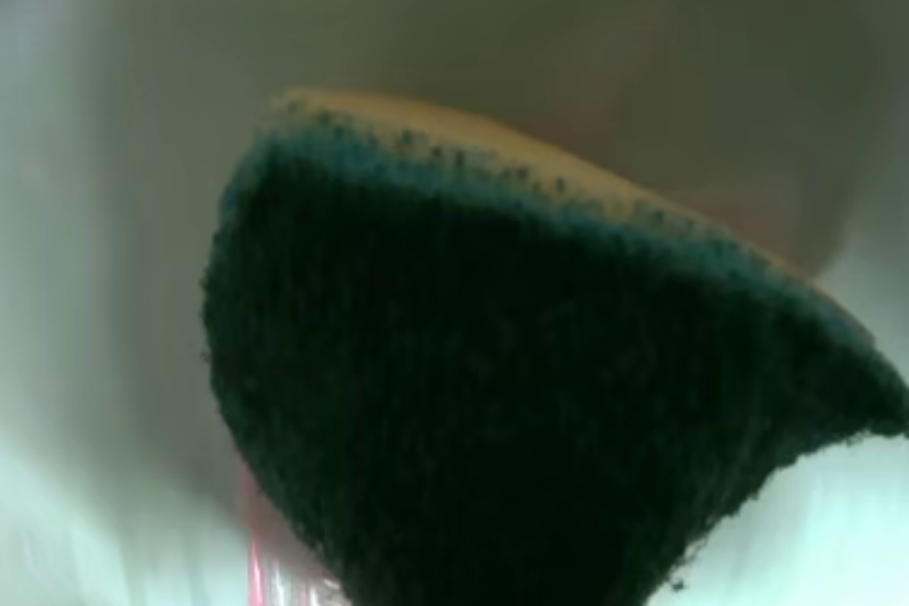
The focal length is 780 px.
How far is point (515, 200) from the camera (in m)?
0.06
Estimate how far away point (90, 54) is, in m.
0.07
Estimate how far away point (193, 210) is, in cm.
7.2
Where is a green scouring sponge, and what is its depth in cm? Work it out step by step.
Pixel: (530, 371)
Opposite edges: (266, 127), (671, 571)
Apparent size = sqrt((671 - 266)^2 + (571 - 127)^2) = 601 px
Physical size ≈ 5.0 cm
Depth = focal length * physical size / apparent size = 780 * 5.0 / 601 = 6.5 cm
